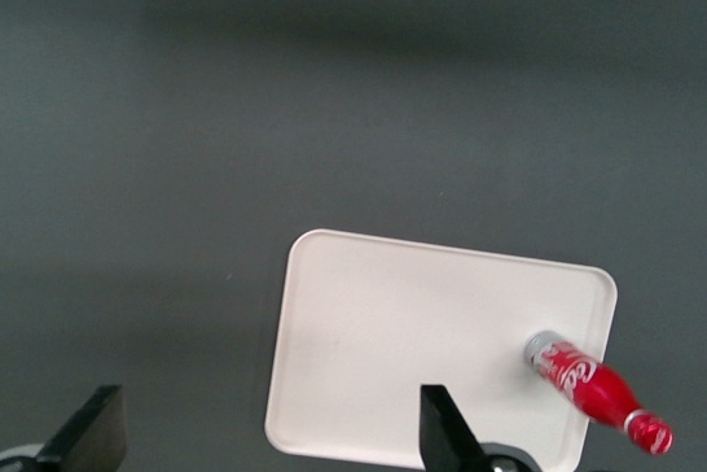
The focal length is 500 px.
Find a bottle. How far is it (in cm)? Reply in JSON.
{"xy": [587, 383], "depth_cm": 46.8}
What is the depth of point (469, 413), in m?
0.591
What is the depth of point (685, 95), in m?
0.562
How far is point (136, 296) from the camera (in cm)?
55.8
